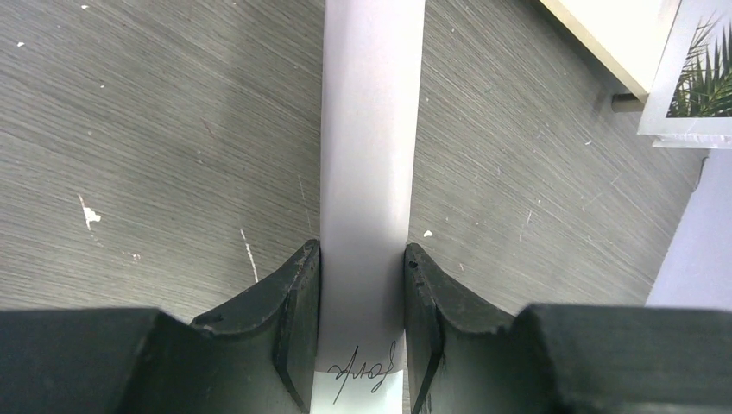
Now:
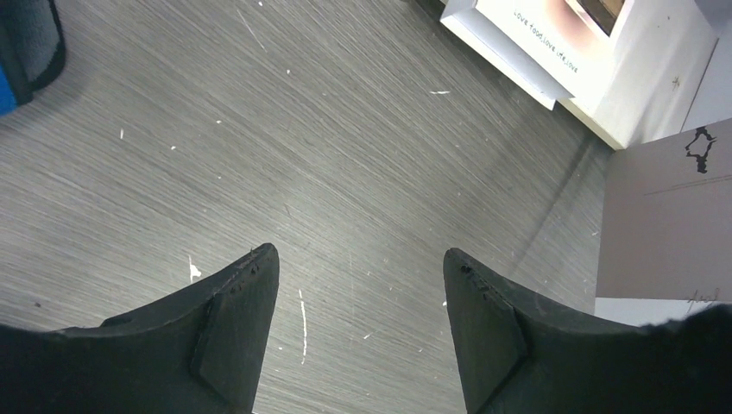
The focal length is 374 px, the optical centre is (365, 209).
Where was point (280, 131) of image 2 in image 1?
[179, 21]
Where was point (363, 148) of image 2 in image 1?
[297, 43]
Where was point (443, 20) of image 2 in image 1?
out of view
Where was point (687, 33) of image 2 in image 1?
out of view
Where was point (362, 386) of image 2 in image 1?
hidden
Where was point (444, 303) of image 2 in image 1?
[425, 233]
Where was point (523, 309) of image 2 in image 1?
on the gripper
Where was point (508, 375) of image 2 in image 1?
on the gripper
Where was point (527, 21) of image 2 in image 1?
out of view
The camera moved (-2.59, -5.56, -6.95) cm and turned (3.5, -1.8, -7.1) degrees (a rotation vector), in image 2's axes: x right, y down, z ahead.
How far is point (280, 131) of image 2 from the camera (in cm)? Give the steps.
Match in image 1: (179, 21)
Lens distortion: small
Corrected for the turn = (179, 21) rotated by (-3.5, 1.8, 7.1) degrees = (221, 31)
Disparity in y = 31 − 131 = -100 px
Pixels from centre = 31 − 209 = -178 px
Depth = (focal length × move down − pixels from centre × move ahead) ÷ disparity = (374 × (-5.56) − (-178) × (-6.95)) ÷ (-100) = (-2079.44 − 1237.1) ÷ (-100) = -3316.54 ÷ (-100) = 33.2 cm
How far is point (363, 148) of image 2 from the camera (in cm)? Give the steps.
Match in image 1: (297, 43)
Lens distortion: small
Corrected for the turn = (297, 43) rotated by (-3.5, 1.8, 7.1) degrees = (330, 64)
Disparity in y = 64 − 148 = -84 px
Pixels from centre = 64 − 209 = -145 px
Depth = (focal length × move down − pixels from centre × move ahead) ÷ disparity = (374 × (-5.56) − (-145) × (-6.95)) ÷ (-84) = (-2079.44 − 1007.75) ÷ (-84) = -3087.19 ÷ (-84) = 36.8 cm
